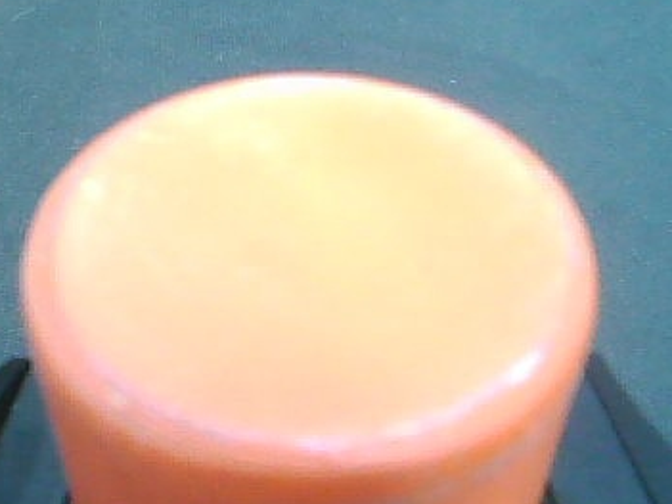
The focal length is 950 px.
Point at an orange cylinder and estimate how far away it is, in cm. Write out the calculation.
Location: (313, 307)
Opposite edges: (33, 361), (584, 361)
Span in the image = 584 - 33 = 551 px
Actual span: about 4.3 cm
Depth = focal length * actual span / span in the image = 950 * 4.3 / 551 = 7.4 cm
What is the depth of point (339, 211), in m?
0.084
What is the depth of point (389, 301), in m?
0.075
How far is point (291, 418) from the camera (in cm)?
6.7
